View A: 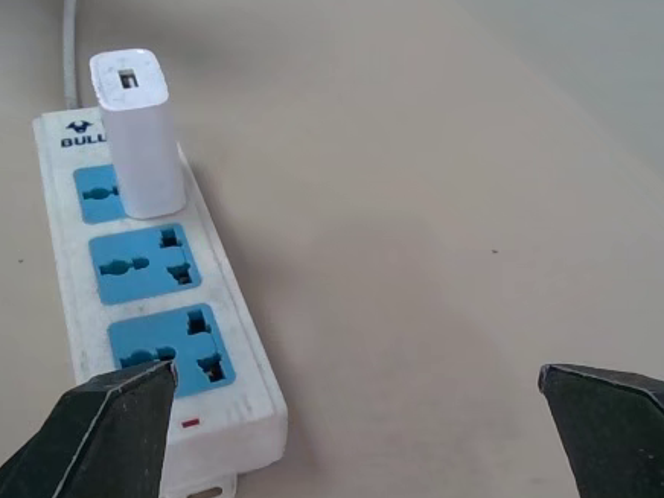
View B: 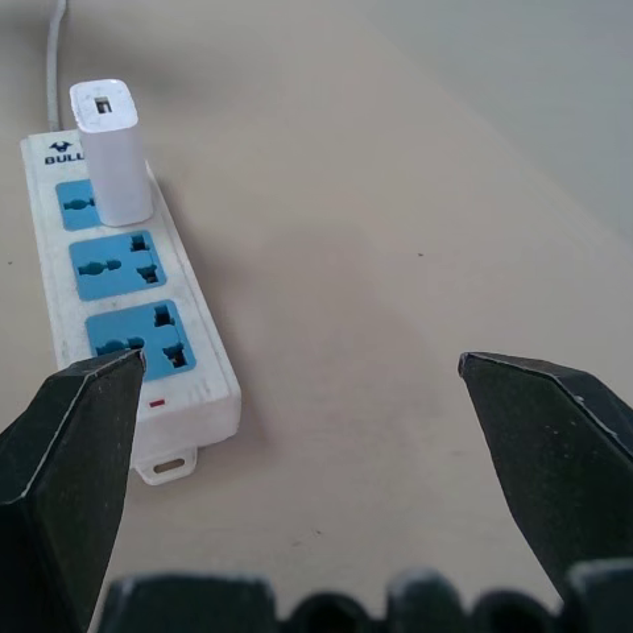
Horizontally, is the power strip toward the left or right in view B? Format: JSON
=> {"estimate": "left"}
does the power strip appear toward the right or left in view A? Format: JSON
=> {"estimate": "left"}
